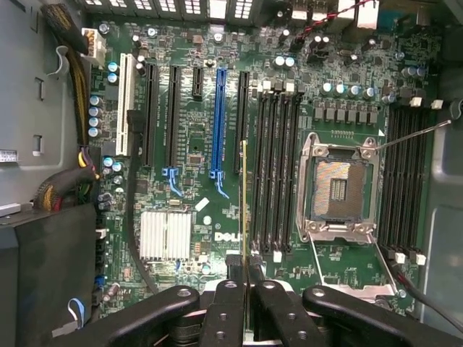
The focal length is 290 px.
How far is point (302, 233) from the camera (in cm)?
26.8
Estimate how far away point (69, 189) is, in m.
0.191
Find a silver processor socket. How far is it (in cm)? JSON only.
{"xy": [338, 189], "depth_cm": 26.8}
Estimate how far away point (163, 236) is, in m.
0.254
